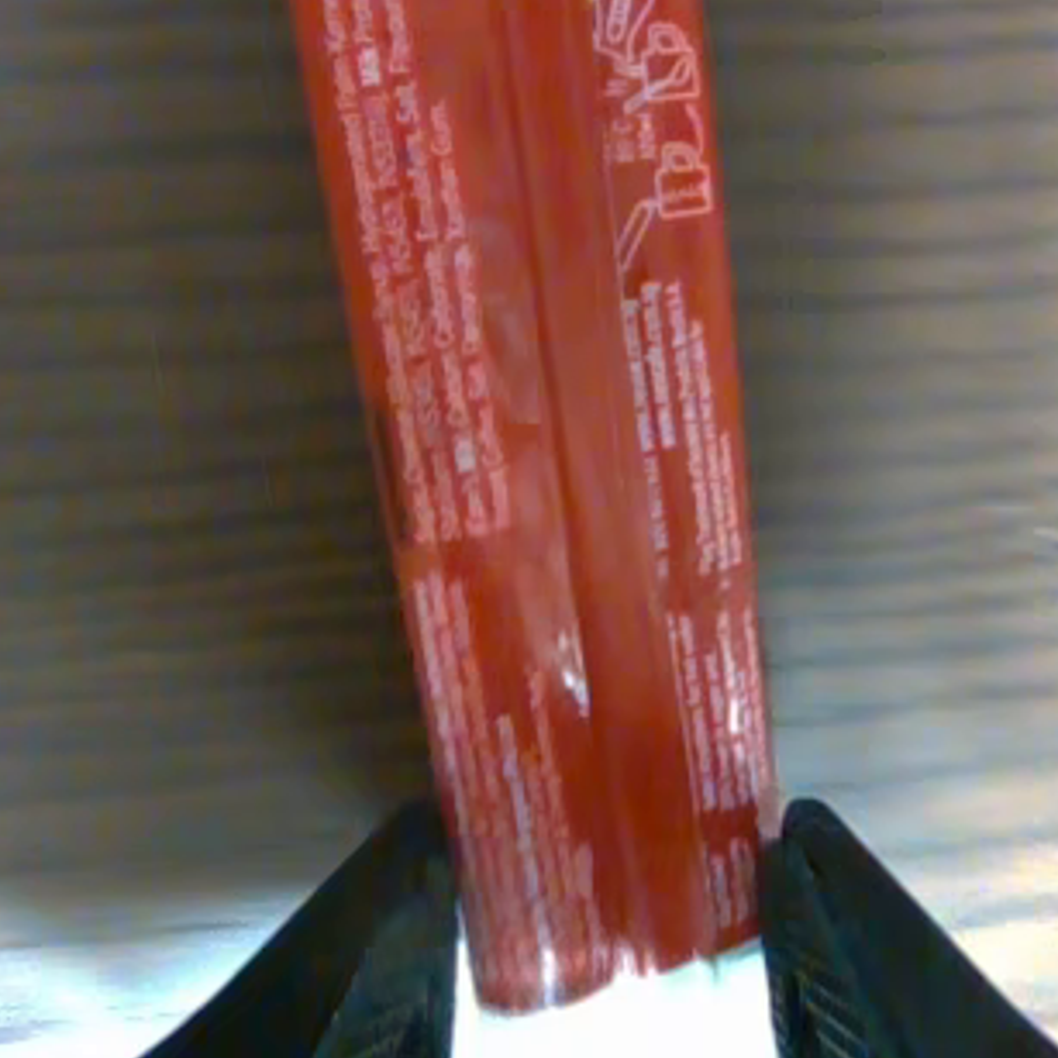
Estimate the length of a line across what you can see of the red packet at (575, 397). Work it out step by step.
Real size ≈ 2.7 cm
Endpoints: (369, 432), (736, 371)
Size in the image = √((736 − 369)² + (432 − 371)²) = 372 px
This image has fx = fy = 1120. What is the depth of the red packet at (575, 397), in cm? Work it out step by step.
Depth = focal length × real size / size in the image = 1120 × 2.7 / 372 = 8.1 cm
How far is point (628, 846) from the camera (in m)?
0.087
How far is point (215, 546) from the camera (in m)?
0.090
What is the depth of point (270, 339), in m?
0.087
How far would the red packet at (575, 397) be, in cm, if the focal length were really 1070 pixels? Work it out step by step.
Depth = focal length × real size / size in the image = 1070 × 2.7 / 372 = 7.8 cm
